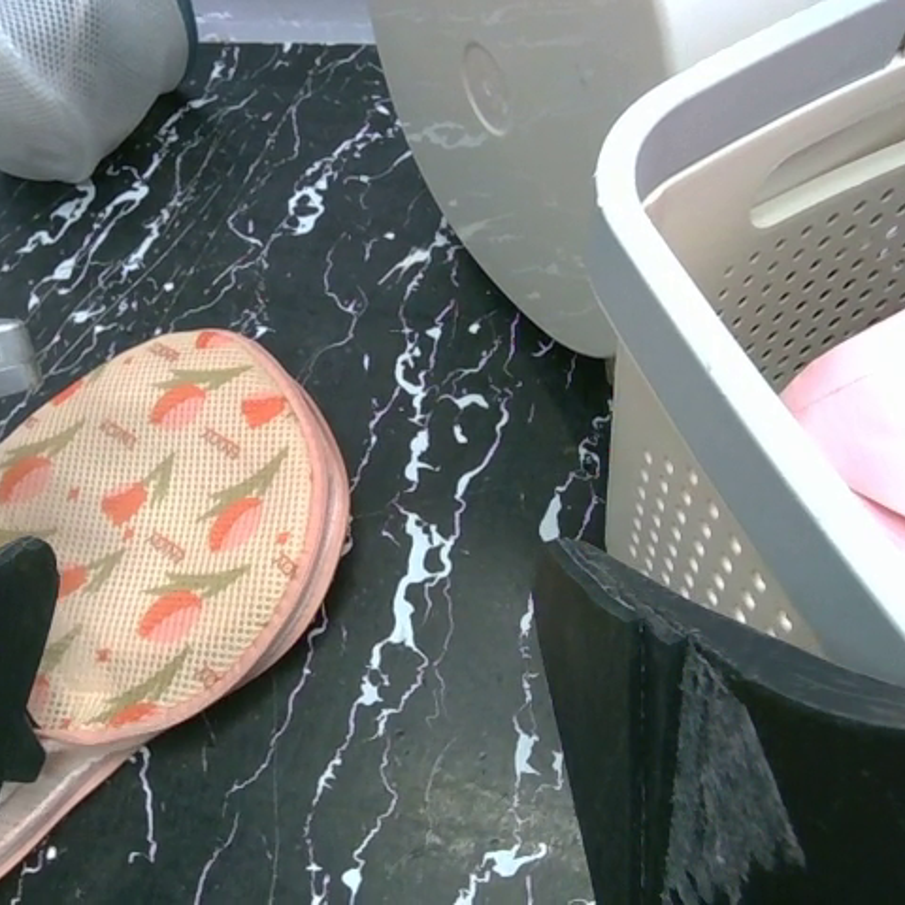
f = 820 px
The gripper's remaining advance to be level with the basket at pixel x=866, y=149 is 15 cm.
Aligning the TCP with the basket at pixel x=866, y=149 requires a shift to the right.
